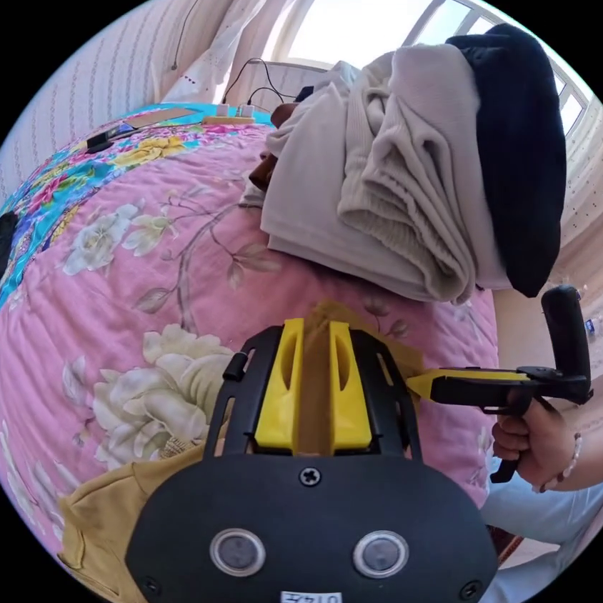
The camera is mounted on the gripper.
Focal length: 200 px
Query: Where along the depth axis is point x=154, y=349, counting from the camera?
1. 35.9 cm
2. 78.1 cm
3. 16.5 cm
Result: 3
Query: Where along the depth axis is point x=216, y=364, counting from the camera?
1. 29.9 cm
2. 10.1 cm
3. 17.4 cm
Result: 3
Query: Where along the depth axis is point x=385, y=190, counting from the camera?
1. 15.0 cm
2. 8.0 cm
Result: 1
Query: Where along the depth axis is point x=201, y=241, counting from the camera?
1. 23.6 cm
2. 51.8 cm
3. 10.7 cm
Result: 1
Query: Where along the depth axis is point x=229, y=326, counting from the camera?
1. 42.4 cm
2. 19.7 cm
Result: 2
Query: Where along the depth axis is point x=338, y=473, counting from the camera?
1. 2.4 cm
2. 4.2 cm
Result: 2
